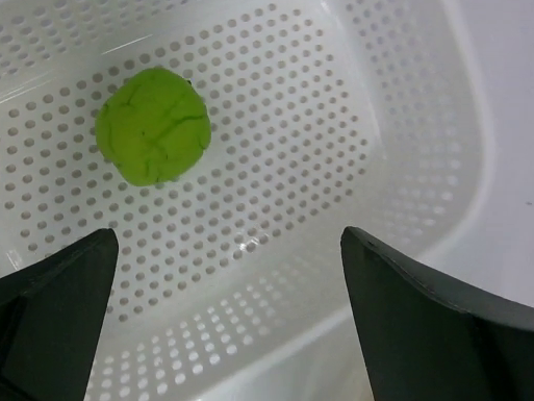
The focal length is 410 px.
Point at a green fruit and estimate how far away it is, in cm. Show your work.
Pixel: (153, 124)
Edge pixels: (116, 164), (195, 91)
Size in pixels = sqrt((195 - 116)**2 + (164 - 91)**2) = 108 px
Physical size ~ 6.6 cm
Depth = focal length * physical size / size in pixels = 410 * 6.6 / 108 = 25.1 cm
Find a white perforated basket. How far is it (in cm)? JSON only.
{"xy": [315, 46], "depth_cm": 32.3}
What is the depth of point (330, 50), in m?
0.326
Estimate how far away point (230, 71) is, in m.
0.306
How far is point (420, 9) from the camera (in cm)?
27.7
